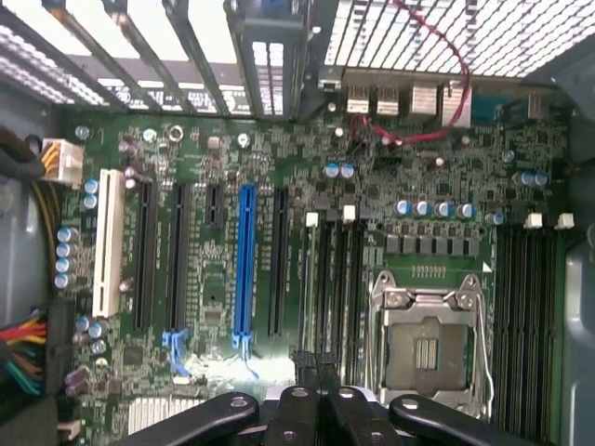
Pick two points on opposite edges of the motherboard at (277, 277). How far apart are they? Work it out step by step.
Actual size ≈ 27.2 cm
Edges: (56, 279), (495, 277)
Size in pixels = √((495 - 56)² + (279 - 277)²) = 439 px
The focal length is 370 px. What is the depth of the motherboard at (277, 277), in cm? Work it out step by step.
Depth = focal length × actual size / size in pixels = 370 × 27.2 / 439 = 22.9 cm
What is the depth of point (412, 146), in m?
0.234
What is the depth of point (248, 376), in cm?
22.6
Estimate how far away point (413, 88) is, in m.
0.206
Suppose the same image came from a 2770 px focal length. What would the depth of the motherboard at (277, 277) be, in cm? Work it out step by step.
Depth = focal length × actual size / size in pixels = 2770 × 27.2 / 439 = 171.6 cm
